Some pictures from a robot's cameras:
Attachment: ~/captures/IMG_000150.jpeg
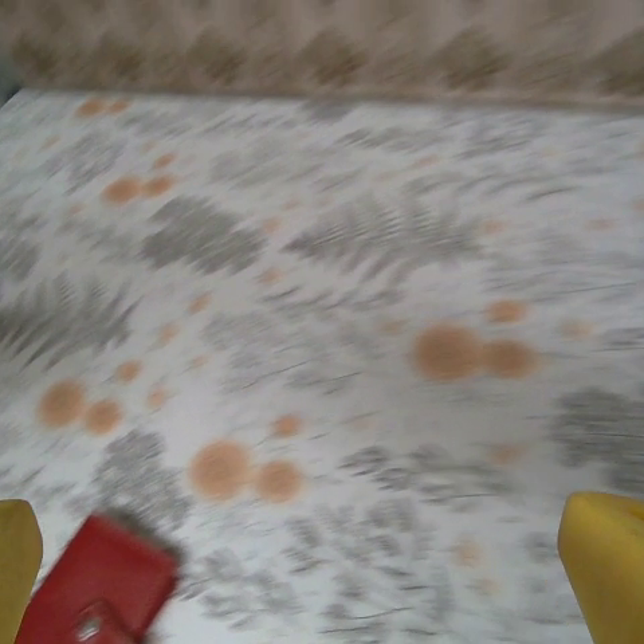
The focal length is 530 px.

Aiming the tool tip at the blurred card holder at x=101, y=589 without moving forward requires 0.12 m to the left and 0.21 m down.
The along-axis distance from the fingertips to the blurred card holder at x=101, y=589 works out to 0.15 m.
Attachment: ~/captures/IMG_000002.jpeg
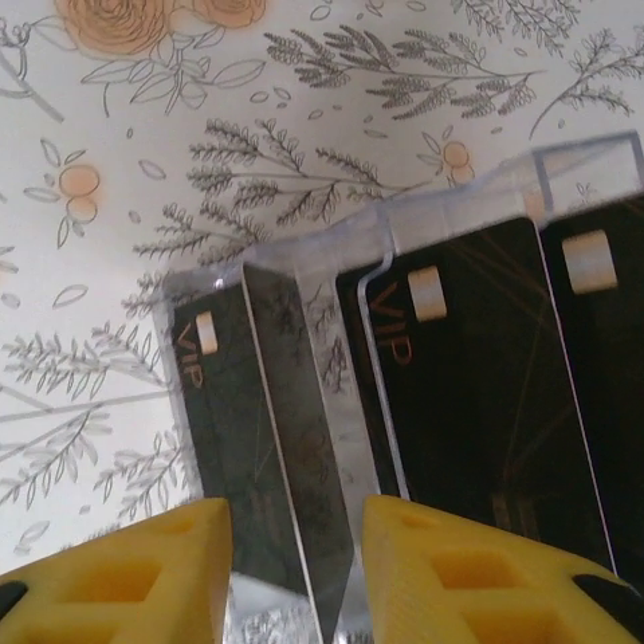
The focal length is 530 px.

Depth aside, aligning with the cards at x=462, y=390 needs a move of 0.04 m to the right and 0.01 m up.
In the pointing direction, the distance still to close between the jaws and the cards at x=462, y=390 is 0.03 m.
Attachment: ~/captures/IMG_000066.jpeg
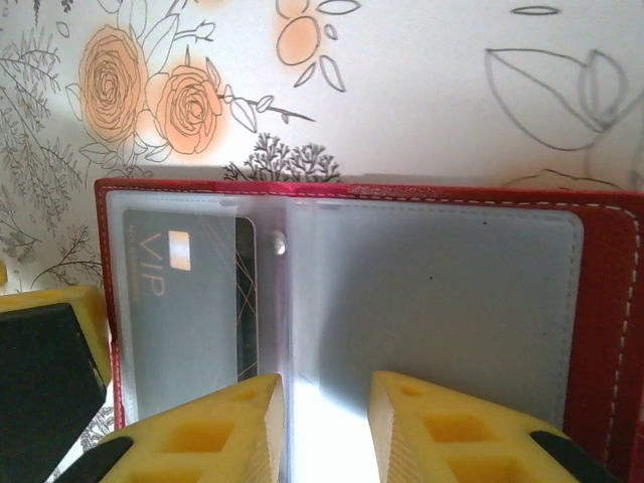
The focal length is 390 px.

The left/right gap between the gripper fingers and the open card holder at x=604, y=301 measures 0.05 m to the right.
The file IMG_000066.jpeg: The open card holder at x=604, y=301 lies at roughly 0.07 m from the camera.
